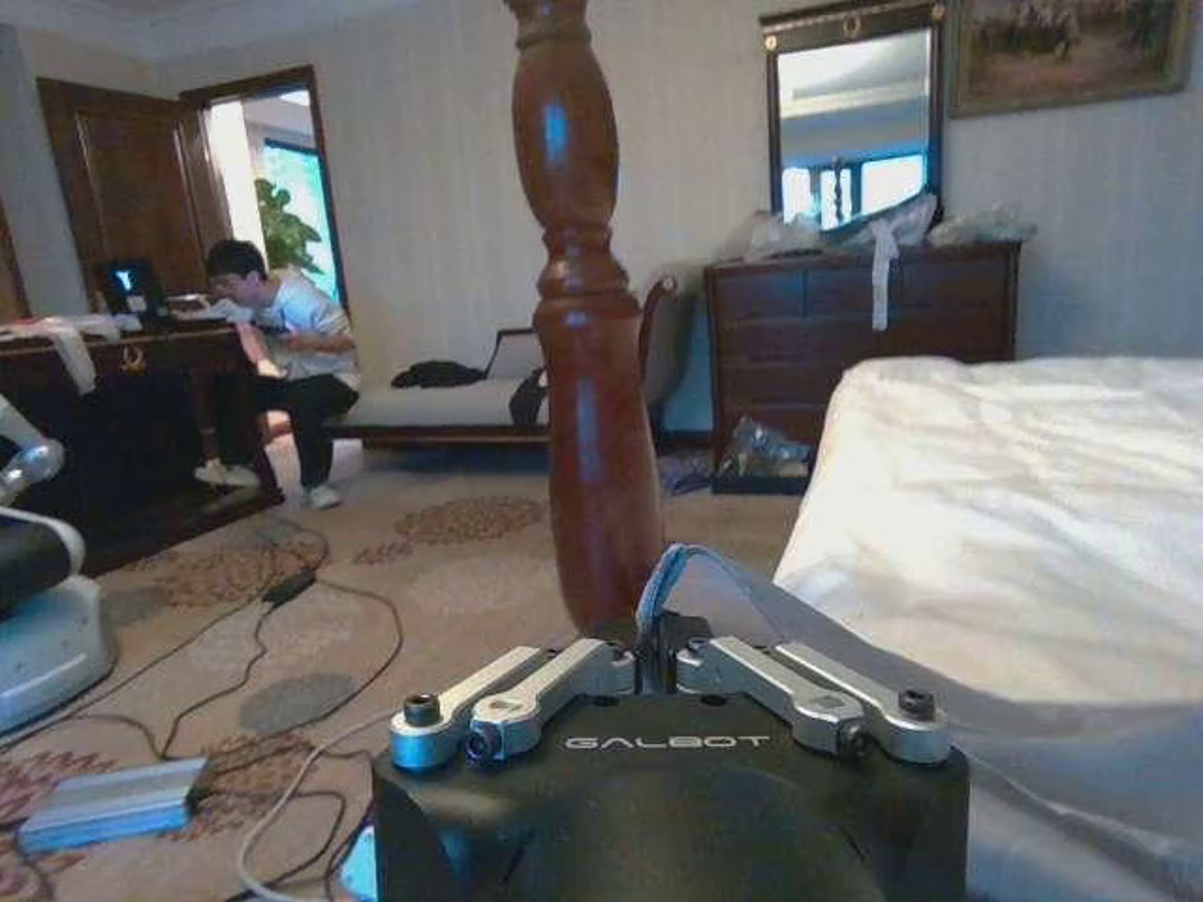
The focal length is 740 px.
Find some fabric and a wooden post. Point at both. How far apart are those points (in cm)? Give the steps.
Fabric: at (297, 309), depth ~ 326.3 cm
Wooden post: at (608, 527), depth ~ 61.5 cm
Difference in the image plane ~ 154.1 cm
Depth difference = 326.3 - 61.5 = 264.8 cm
Total distance = sqrt(difference in the image plane**2 + depth difference**2) = sqrt(154.1**2 + 264.8**2) = 306.4 cm
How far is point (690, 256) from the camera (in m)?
3.523
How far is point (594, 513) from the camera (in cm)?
61.3
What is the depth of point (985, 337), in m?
2.776
